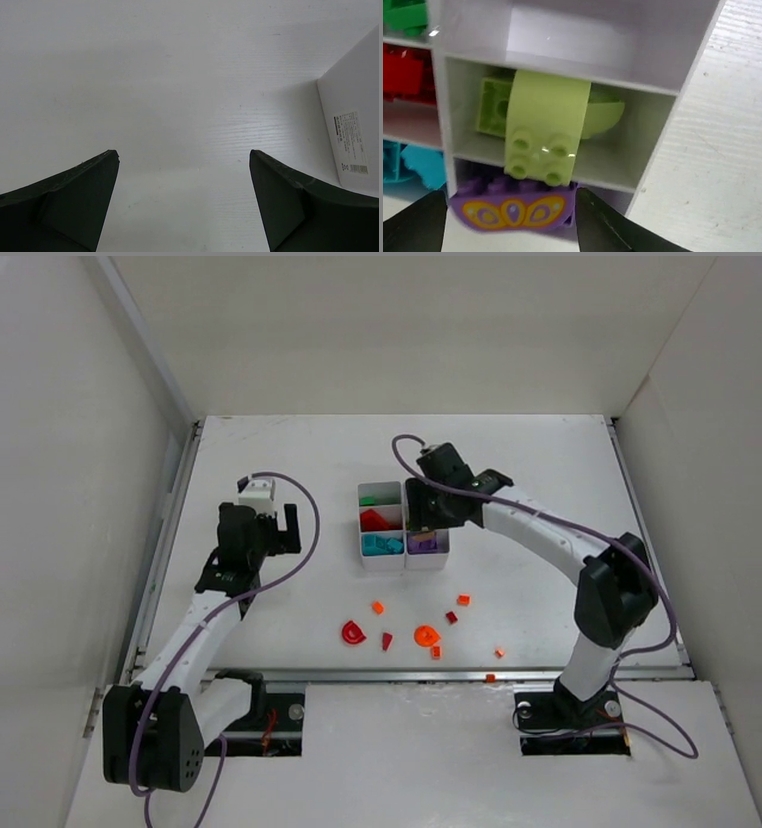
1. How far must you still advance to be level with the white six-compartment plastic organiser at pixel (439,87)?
1.4 inches
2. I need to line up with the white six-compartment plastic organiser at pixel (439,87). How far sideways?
Left: 1.2 inches
